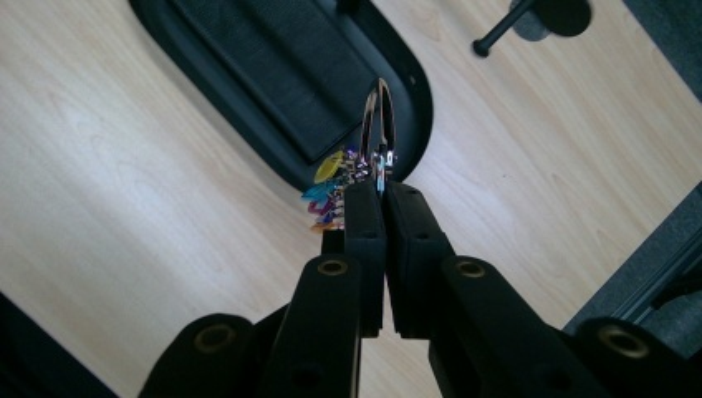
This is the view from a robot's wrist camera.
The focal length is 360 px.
[INFO] the spot at pixel (x=628, y=232) distance from viewpoint: 14.7 inches
[INFO] range the spot at pixel (x=628, y=232) to the spot at pixel (x=336, y=359): 17.2 inches
[INFO] depth reading for the spot at pixel (x=336, y=359): 2.0 inches
[INFO] the spot at pixel (x=663, y=65)/the spot at pixel (x=138, y=123) closer to camera: the spot at pixel (x=138, y=123)
[INFO] the spot at pixel (x=19, y=108) z-depth: 11.5 inches
[INFO] the spot at pixel (x=305, y=111) depth (from camera): 12.0 inches
[INFO] the spot at pixel (x=108, y=120) depth value: 11.8 inches
